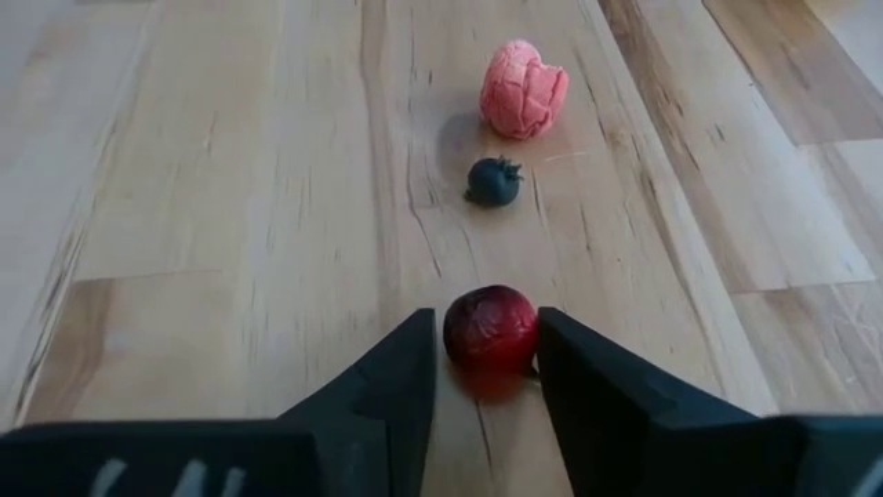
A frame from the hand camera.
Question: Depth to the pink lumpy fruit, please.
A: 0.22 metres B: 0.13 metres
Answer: B

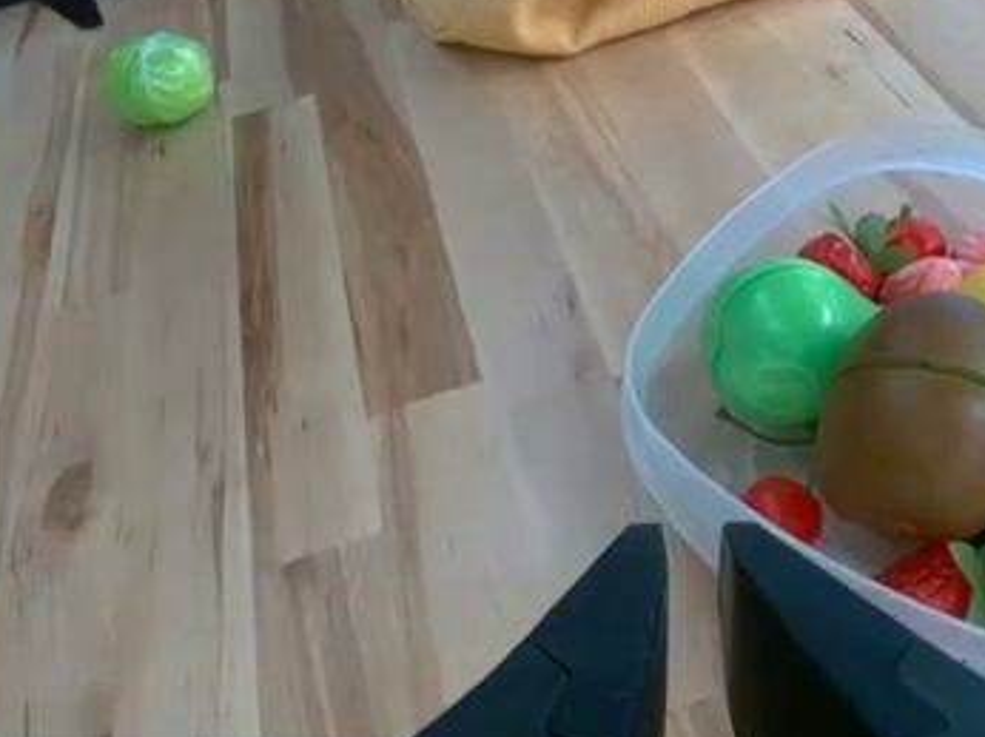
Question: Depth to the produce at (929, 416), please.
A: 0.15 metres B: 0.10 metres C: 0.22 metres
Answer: C

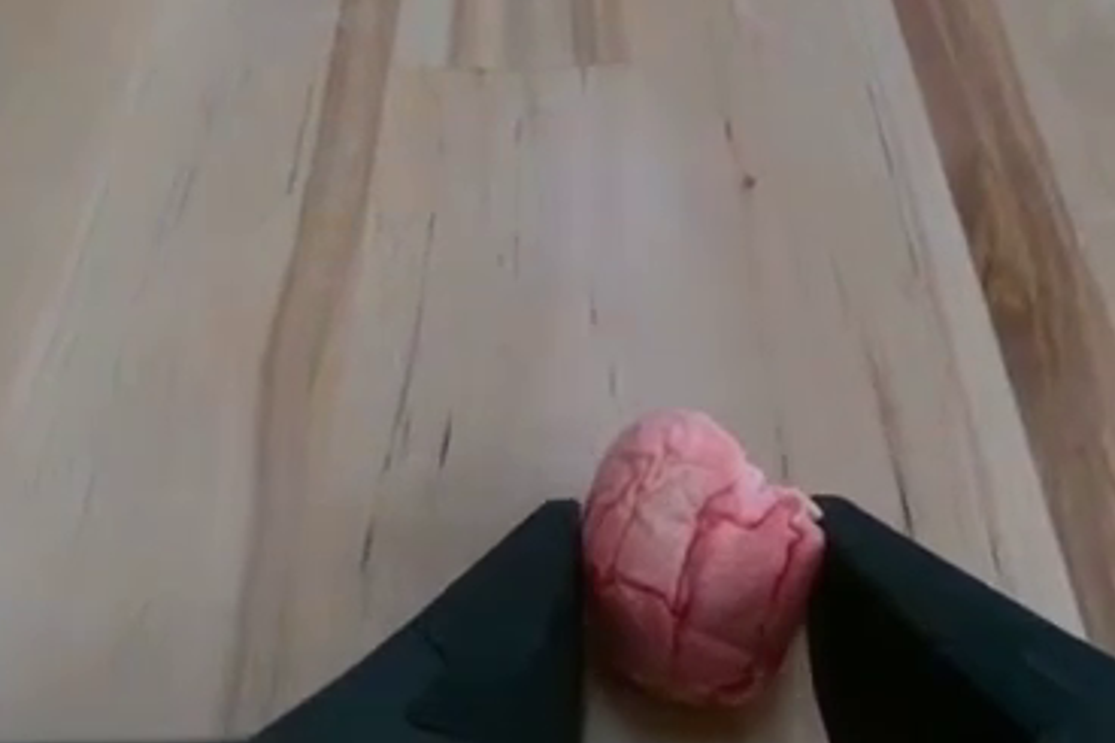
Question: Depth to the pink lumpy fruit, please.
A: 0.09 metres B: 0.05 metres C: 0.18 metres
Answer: A

